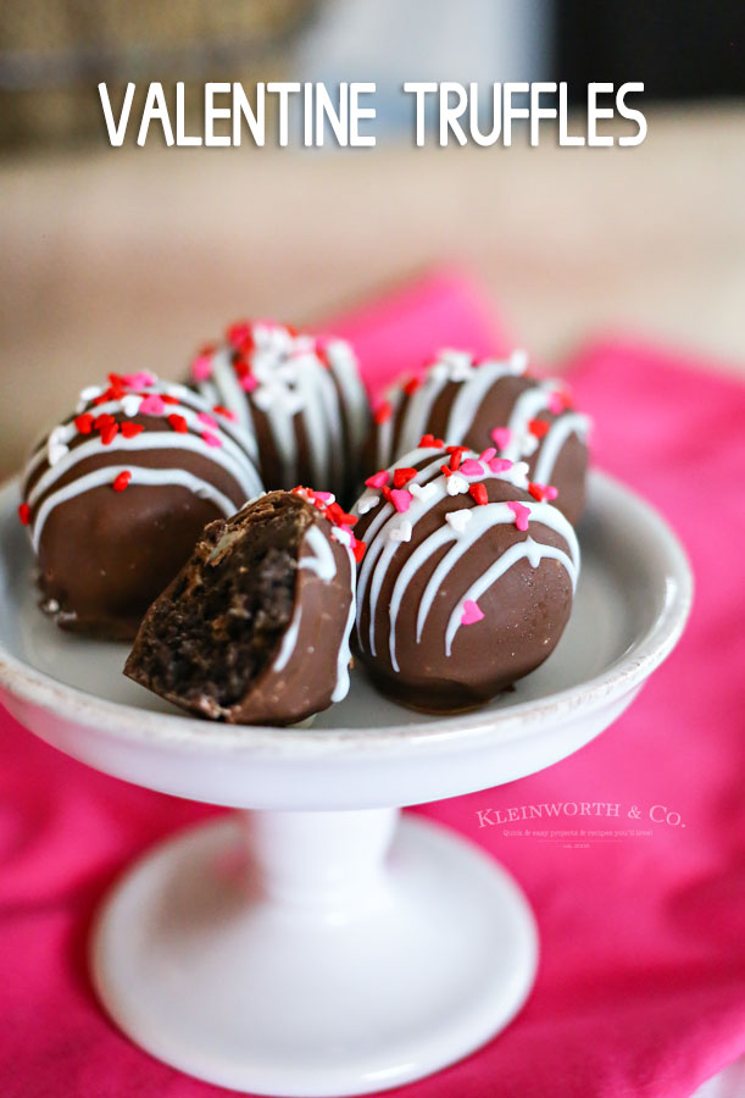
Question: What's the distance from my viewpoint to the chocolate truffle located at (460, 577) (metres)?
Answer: Approx. 0.237 metres.

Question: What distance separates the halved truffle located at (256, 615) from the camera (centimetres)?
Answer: Approx. 22.4 centimetres.

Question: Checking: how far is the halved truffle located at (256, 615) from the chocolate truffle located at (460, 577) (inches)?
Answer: Approx. 1.3 inches.

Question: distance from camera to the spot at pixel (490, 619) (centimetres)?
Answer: Approx. 23.7 centimetres.

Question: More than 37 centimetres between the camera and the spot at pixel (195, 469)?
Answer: No.

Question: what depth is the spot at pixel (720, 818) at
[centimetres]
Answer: Approx. 29.7 centimetres.

